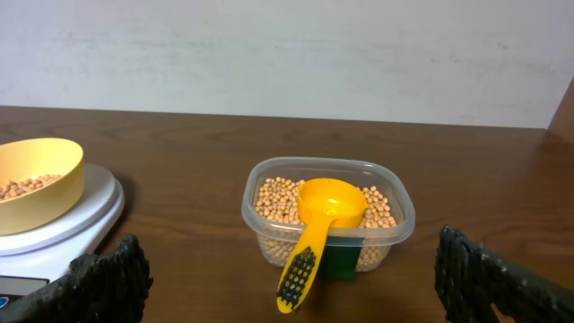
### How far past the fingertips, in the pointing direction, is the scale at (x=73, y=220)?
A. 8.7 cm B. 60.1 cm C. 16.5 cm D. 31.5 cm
C

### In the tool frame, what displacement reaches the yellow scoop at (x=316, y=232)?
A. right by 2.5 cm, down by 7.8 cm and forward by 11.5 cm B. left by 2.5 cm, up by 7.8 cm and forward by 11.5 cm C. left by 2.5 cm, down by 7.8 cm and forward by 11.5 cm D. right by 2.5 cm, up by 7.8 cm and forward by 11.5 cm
A

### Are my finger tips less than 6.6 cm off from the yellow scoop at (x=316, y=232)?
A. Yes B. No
B

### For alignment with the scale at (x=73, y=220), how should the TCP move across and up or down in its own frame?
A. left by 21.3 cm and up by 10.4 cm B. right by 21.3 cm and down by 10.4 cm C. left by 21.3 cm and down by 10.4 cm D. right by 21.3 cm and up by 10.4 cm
C

